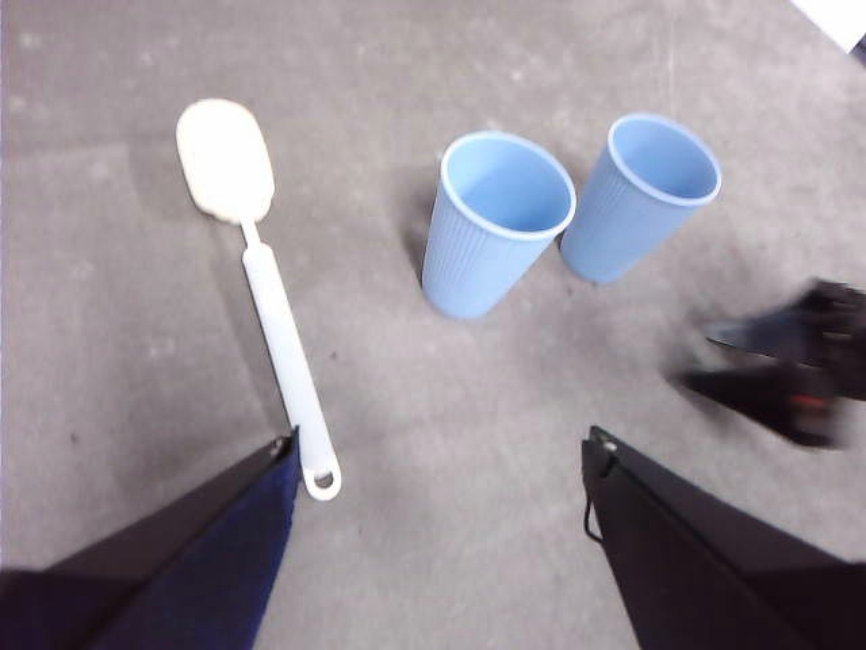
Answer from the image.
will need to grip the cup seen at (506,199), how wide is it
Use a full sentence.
The cup seen at (506,199) is approximately 0.077 m in width.
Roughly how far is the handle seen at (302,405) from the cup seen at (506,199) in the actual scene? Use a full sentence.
From the handle seen at (302,405) to the cup seen at (506,199) it is 0.194 m.
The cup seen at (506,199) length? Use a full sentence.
The true length of the cup seen at (506,199), not its pixel size, is 0.117 m.
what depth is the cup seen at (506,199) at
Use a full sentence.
Along the camera's viewing axis, the cup seen at (506,199) is 0.422 m out.
